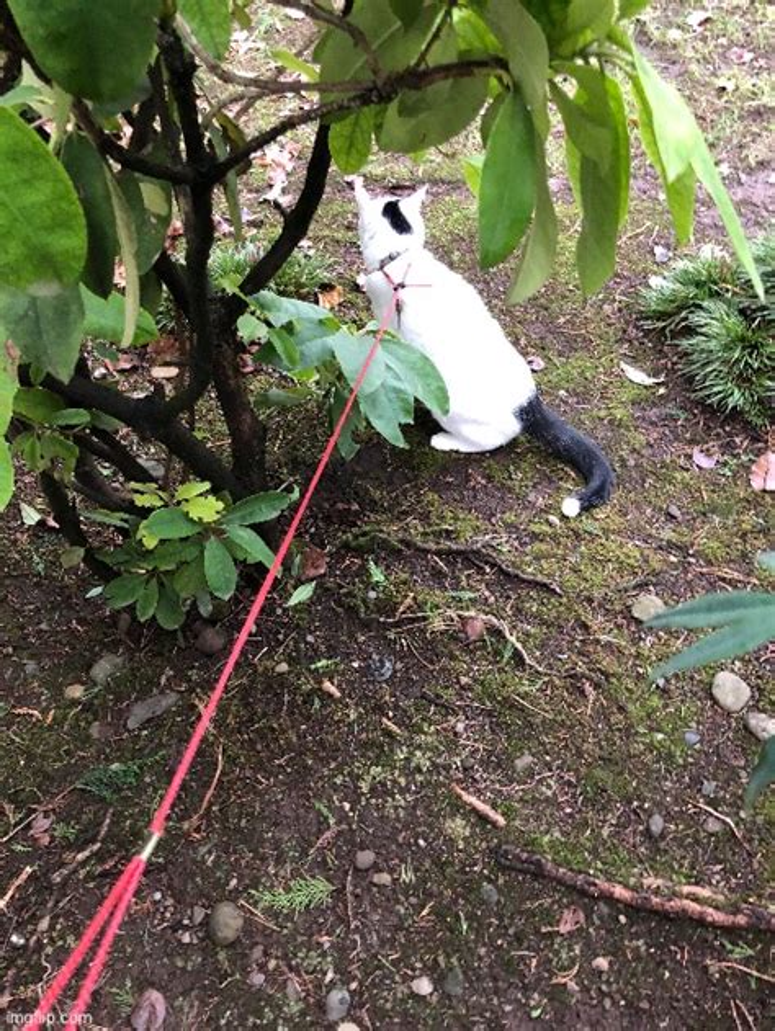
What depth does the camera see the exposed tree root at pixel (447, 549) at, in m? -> Approx. 1.530 meters.
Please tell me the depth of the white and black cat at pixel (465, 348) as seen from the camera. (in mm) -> Approx. 1620 millimeters.
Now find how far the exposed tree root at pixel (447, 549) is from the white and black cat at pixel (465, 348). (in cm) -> Approx. 25.4 centimeters.
